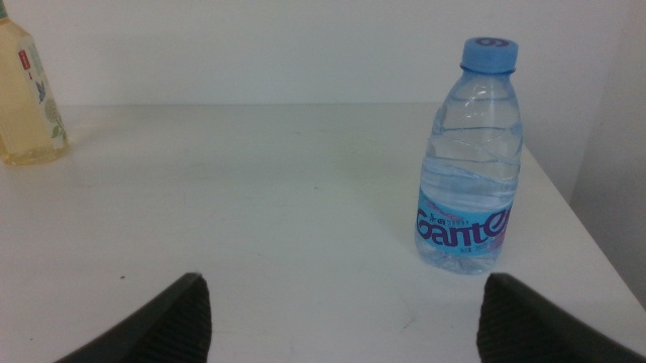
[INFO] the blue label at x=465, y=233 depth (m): 0.32
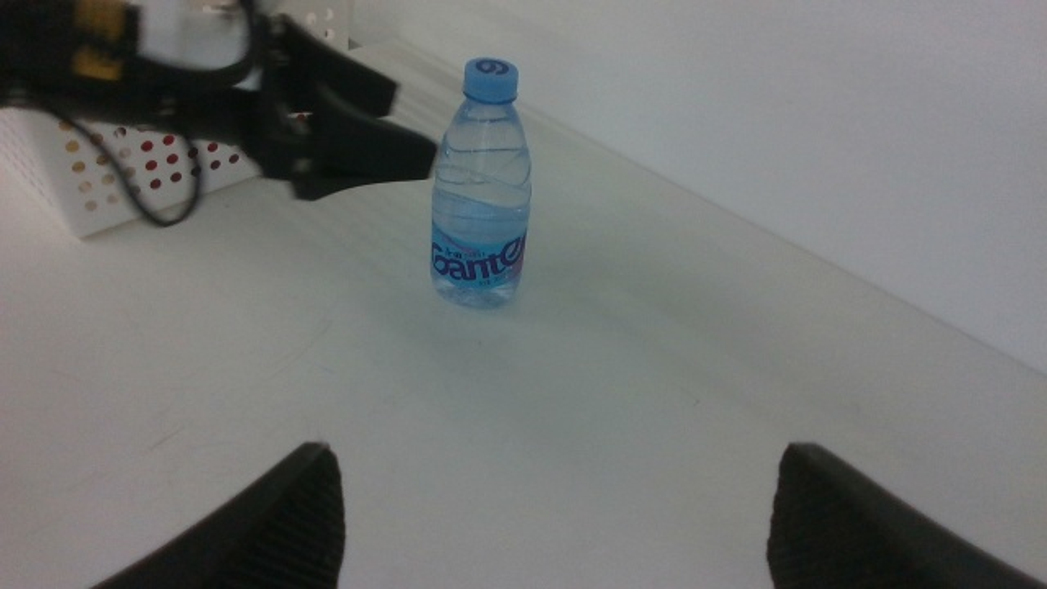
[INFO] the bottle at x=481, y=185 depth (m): 0.46
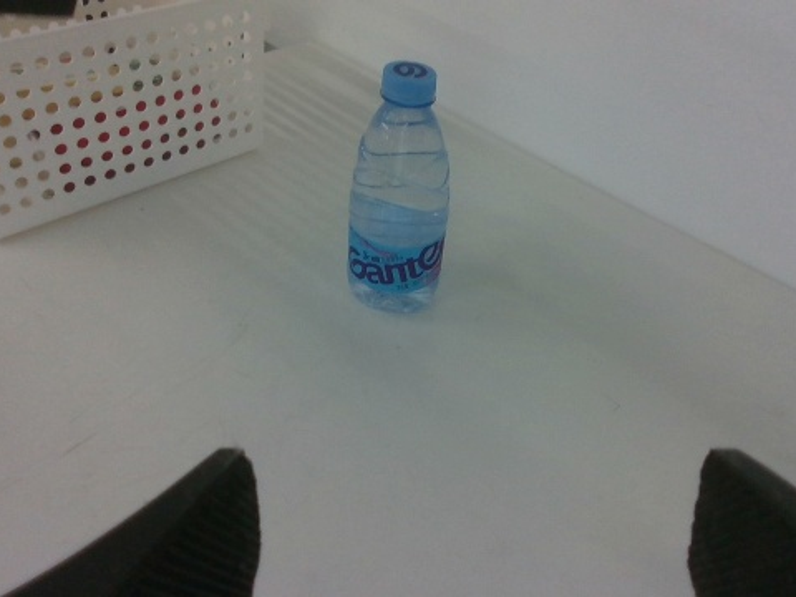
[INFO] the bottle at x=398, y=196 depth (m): 0.45
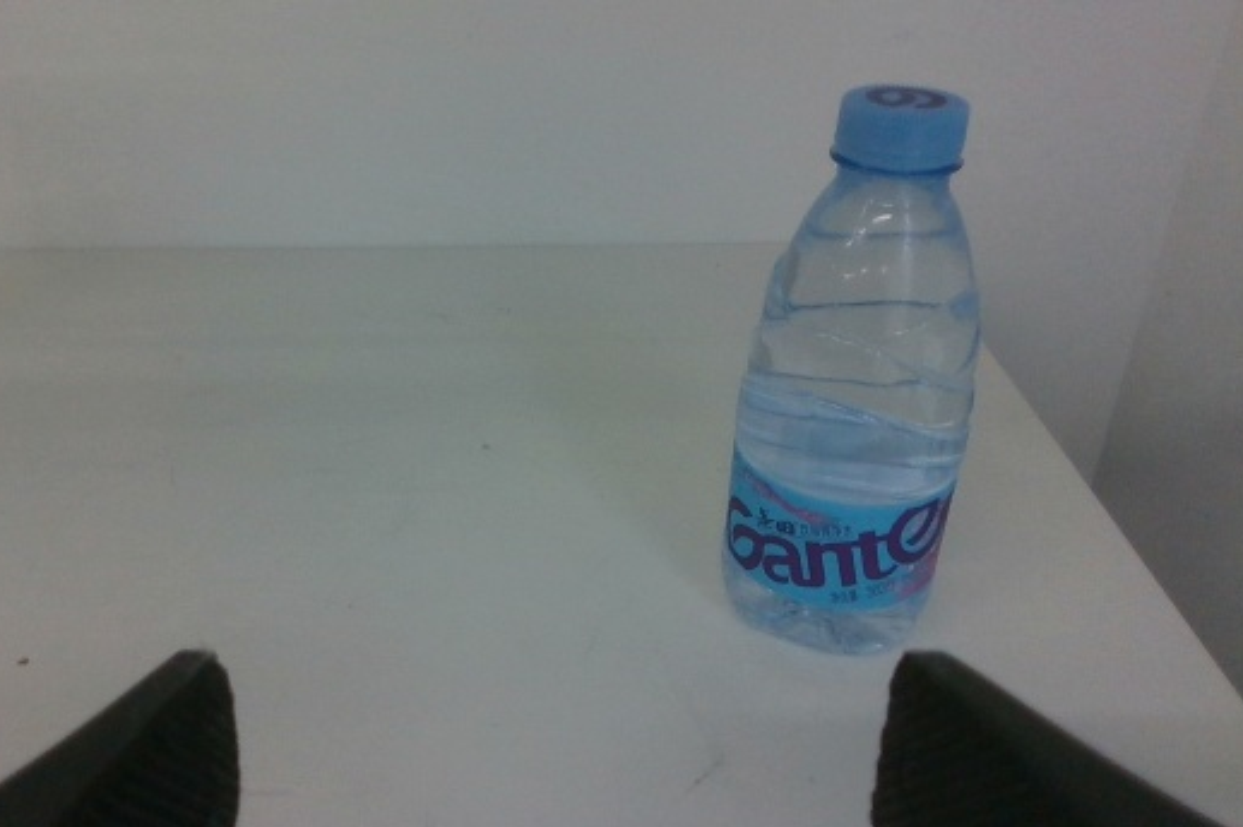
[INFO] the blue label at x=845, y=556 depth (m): 0.31
